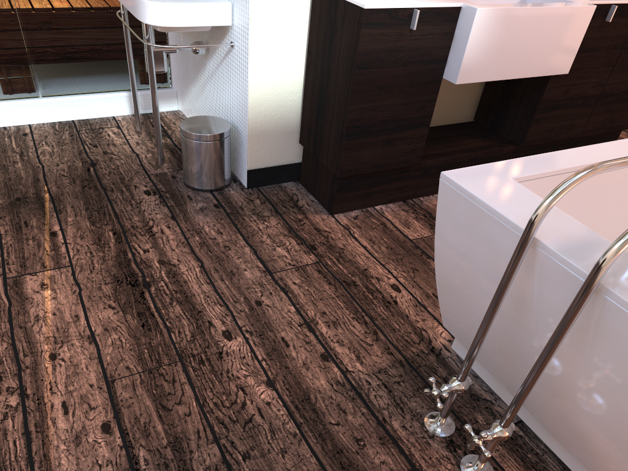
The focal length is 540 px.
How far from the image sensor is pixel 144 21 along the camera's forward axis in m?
2.08

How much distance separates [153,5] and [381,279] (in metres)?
1.33

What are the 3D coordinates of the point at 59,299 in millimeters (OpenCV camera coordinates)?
(-840, 140, 1792)

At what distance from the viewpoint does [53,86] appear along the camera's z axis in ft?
9.25

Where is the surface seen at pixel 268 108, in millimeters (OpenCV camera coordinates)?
(-193, -626, 2293)

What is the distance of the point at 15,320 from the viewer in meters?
1.70

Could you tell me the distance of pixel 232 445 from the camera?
1424mm

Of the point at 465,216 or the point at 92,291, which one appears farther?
the point at 92,291

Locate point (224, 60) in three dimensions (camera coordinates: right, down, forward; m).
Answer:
(-0.39, -0.85, 2.36)

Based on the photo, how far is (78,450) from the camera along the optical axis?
1.37 m

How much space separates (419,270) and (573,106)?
1.26 meters

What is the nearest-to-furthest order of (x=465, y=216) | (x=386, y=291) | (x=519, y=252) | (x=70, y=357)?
(x=519, y=252)
(x=465, y=216)
(x=70, y=357)
(x=386, y=291)

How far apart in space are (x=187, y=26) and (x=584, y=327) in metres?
1.78

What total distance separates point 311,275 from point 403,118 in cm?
74

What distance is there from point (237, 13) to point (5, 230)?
4.01ft

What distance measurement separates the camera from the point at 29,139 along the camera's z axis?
8.89 feet

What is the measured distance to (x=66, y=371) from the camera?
156 centimetres

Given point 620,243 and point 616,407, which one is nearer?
point 620,243

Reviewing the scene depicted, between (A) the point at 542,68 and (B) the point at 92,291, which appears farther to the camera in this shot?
(A) the point at 542,68

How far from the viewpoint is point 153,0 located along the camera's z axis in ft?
6.68

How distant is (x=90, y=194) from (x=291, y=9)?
3.72 feet

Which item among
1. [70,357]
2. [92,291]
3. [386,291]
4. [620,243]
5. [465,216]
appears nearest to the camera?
[620,243]

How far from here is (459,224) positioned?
4.26 feet
